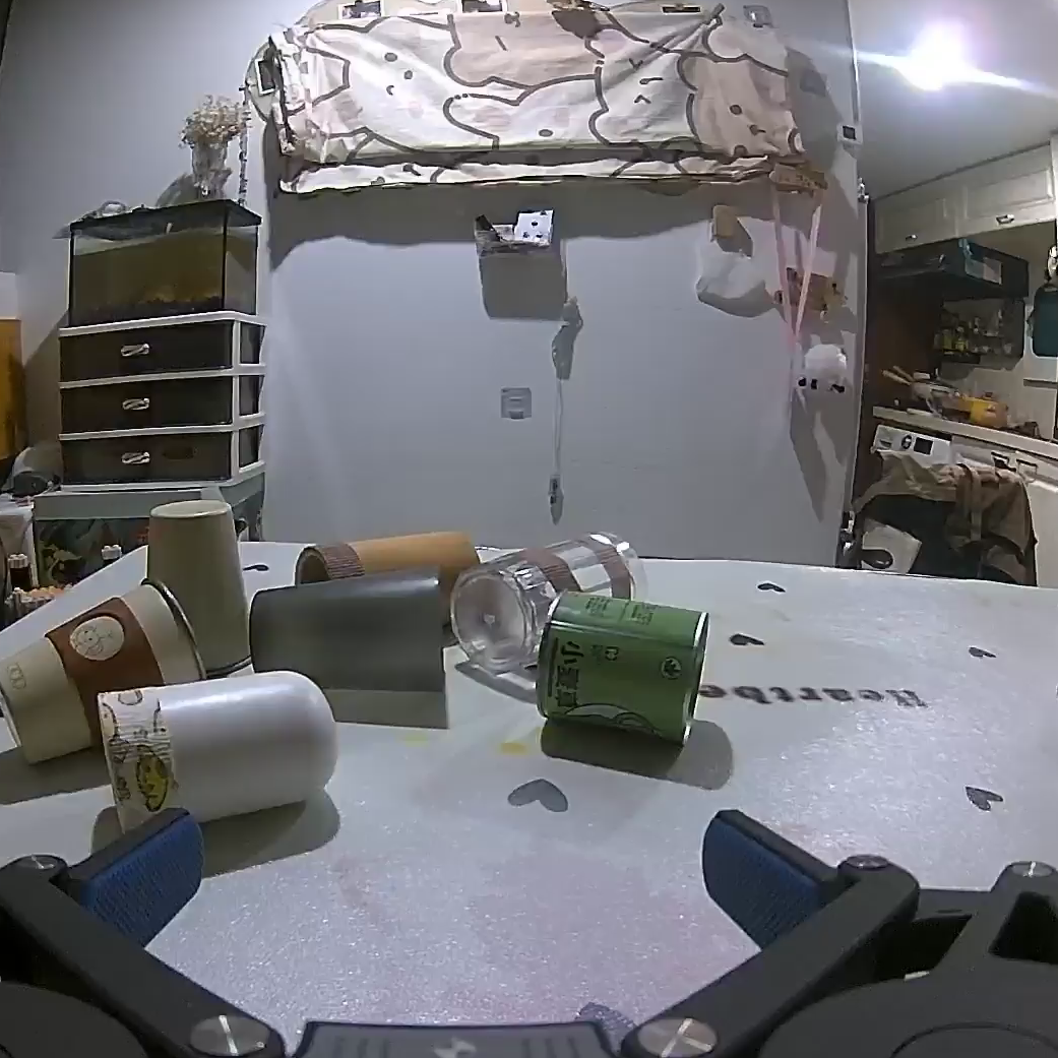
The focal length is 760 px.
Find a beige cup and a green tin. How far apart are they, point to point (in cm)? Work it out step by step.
Beige cup: pixel (129, 642), depth ≈ 36.0 cm
Green tin: pixel (615, 661), depth ≈ 38.2 cm
Offset across the image ≈ 24.6 cm
Depth offset = 38.2 - 36.0 = 2.2 cm
Straight-line distance = sqrt(offset across the image^2 + depth offset^2) = sqrt(24.6^2 + 2.2^2) = 24.7 cm
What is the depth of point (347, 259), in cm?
124.3
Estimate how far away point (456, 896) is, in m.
0.28
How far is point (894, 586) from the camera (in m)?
0.72
